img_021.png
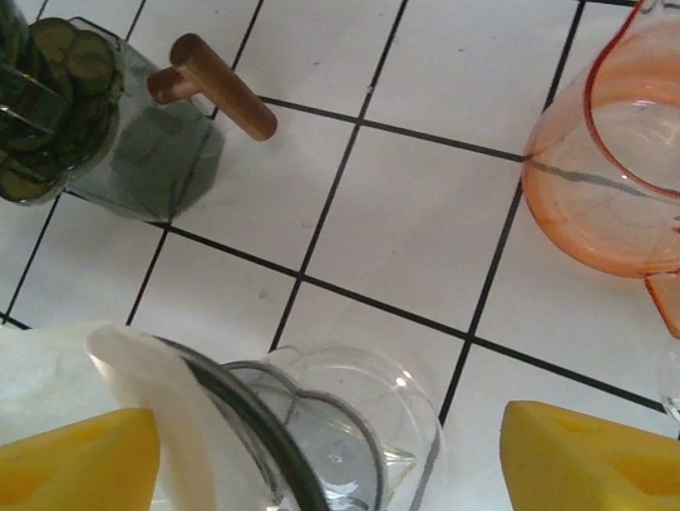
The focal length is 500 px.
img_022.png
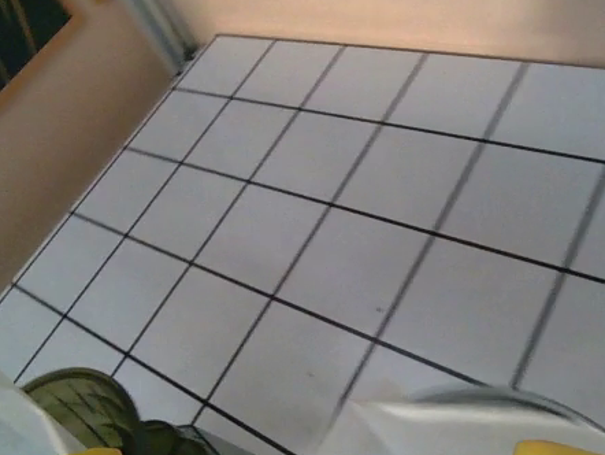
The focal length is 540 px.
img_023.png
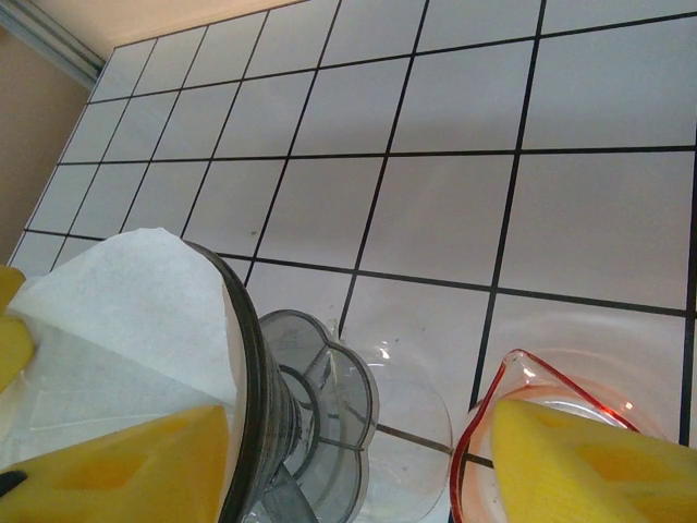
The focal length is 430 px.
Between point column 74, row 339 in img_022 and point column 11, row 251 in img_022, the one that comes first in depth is point column 74, row 339 in img_022.
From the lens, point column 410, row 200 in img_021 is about 0.28 meters away.
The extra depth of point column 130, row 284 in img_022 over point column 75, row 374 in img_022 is 0.27 meters.
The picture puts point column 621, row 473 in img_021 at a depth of 0.07 meters.
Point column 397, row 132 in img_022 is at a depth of 0.51 meters.
